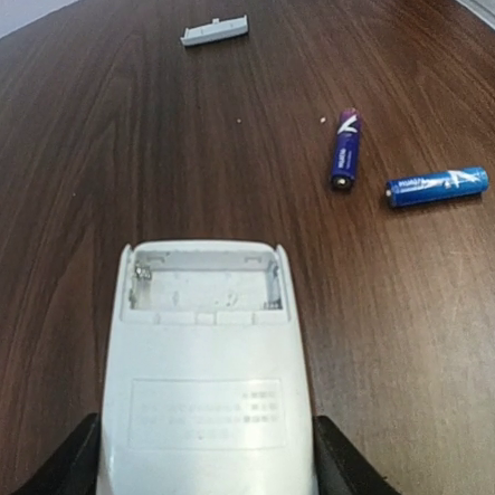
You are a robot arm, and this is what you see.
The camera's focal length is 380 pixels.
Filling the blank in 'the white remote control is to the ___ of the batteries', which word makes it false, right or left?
Right
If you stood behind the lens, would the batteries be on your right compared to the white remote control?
Yes
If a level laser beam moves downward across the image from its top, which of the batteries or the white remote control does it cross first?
The batteries
